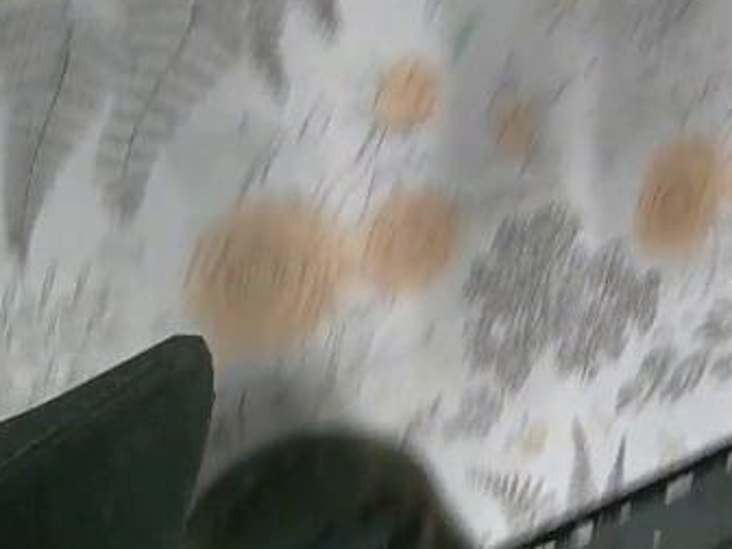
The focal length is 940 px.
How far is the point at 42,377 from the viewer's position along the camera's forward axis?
217 millimetres

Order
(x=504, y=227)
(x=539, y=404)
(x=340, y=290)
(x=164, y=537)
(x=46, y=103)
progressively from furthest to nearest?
(x=539, y=404)
(x=504, y=227)
(x=340, y=290)
(x=46, y=103)
(x=164, y=537)

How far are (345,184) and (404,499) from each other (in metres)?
0.079

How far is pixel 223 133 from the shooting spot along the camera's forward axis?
0.217 metres

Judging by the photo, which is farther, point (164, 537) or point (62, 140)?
point (62, 140)

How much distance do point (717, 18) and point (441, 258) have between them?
0.121 meters

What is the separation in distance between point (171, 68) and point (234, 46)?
15 mm

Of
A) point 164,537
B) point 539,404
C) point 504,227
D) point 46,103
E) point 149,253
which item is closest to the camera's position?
point 164,537

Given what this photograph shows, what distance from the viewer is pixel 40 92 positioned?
19.6 cm

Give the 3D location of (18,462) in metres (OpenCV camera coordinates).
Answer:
(-0.033, 0.018, 0.096)

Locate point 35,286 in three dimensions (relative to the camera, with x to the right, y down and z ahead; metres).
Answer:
(-0.068, 0.002, 0.209)

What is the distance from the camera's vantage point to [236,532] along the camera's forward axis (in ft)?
0.793

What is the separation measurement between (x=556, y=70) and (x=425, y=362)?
91 millimetres

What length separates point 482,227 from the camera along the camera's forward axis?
0.264m

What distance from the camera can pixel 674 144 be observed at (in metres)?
0.292

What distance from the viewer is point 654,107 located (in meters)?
0.282

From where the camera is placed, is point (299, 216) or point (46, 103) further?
point (299, 216)

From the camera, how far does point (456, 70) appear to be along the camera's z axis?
9.54 inches

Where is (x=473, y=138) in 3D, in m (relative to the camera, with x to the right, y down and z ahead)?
(0.030, -0.037, 0.252)

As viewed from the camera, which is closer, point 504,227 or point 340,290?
point 340,290

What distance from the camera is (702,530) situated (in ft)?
1.226

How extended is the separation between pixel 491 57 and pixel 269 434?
0.115m

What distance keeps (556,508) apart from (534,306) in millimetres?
82
